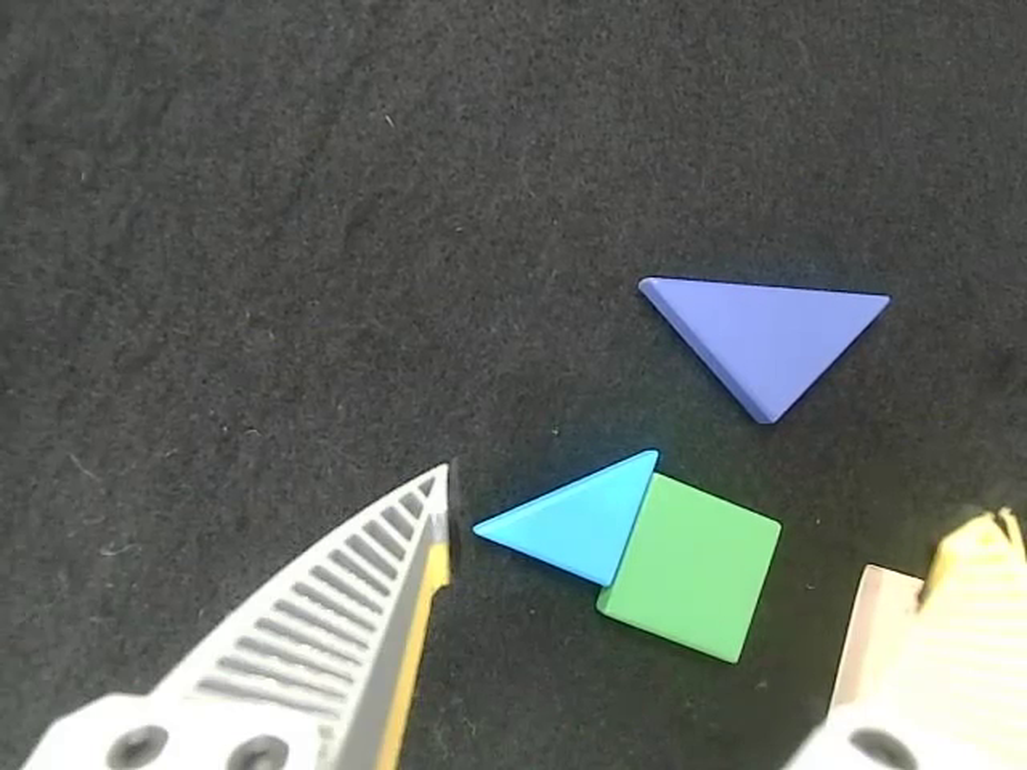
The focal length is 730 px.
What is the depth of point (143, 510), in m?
0.160
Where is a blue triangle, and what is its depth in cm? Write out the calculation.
Location: (767, 340)
Edges: (754, 417), (765, 287)
Size in pixels = √((765 - 754)² + (417 - 287)²) = 130 px
Physical size ≈ 3.2 cm
Depth = focal length × physical size / size in pixels = 730 × 3.2 / 130 = 18.0 cm
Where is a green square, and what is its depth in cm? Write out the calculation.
Location: (686, 586)
Edges: (664, 637), (719, 500)
Size in pixels = √((719 - 664)² + (637 - 500)²) = 148 px
Physical size ≈ 3.4 cm
Depth = focal length × physical size / size in pixels = 730 × 3.4 / 148 = 16.8 cm
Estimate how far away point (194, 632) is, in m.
0.159
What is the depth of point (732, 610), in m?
0.170
